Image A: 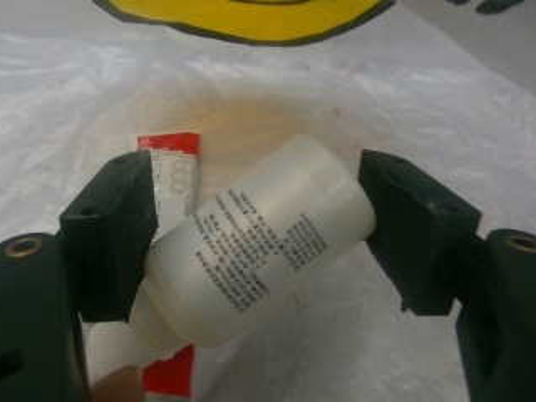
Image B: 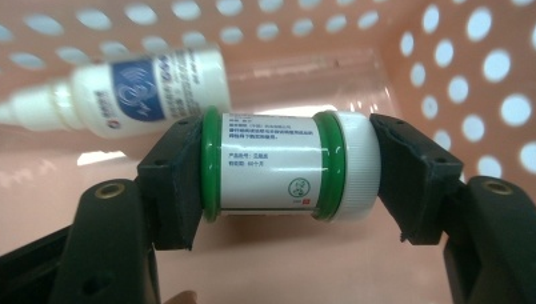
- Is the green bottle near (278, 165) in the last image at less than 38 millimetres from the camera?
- No.
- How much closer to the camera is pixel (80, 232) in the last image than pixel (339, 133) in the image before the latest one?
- 129 millimetres.
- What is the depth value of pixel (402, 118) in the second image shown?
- 135 millimetres.
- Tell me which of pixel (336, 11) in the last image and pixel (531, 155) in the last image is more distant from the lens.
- Pixel (336, 11) in the last image.
